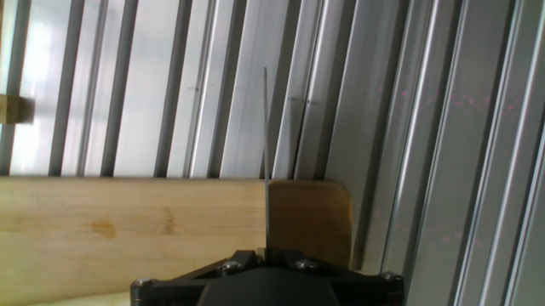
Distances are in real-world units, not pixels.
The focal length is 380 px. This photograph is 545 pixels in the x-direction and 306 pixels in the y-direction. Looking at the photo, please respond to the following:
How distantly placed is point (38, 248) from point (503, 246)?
0.346 m

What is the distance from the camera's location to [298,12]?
28.3 cm

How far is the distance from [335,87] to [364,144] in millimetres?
48

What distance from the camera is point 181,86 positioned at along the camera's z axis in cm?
28.6

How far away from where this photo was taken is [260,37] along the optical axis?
0.931ft

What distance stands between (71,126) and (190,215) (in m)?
0.112

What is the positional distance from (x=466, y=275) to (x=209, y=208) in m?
0.202

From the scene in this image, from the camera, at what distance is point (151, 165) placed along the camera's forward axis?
0.952 feet

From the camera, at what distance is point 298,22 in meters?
0.283

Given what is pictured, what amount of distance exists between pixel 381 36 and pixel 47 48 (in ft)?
0.810

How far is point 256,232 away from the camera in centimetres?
28.1

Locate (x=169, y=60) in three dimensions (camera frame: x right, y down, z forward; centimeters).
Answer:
(-7.8, -6.6, 28.5)

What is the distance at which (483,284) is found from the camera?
11.64 inches

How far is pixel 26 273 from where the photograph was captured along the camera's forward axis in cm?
28.3

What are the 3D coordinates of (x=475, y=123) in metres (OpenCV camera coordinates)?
(0.149, -0.020, 0.287)

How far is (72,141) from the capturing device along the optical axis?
0.289 metres

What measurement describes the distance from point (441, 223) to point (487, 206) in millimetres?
36

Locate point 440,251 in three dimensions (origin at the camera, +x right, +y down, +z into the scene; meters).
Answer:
(0.126, 0.077, 0.294)
